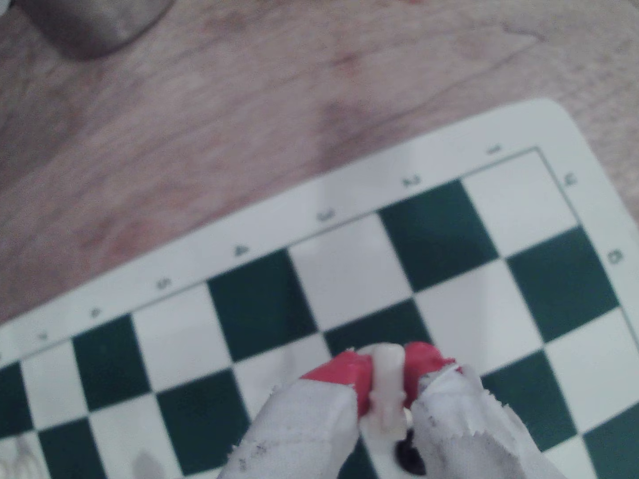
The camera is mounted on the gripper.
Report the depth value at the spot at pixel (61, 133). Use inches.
10.6in.
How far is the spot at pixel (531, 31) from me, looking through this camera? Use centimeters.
23.8cm.
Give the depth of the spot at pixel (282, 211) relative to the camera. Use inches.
8.8in.
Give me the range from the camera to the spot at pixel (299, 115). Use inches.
9.5in.
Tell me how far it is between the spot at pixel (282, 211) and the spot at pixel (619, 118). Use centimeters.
15.9cm.
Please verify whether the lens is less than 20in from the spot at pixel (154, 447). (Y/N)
Y.
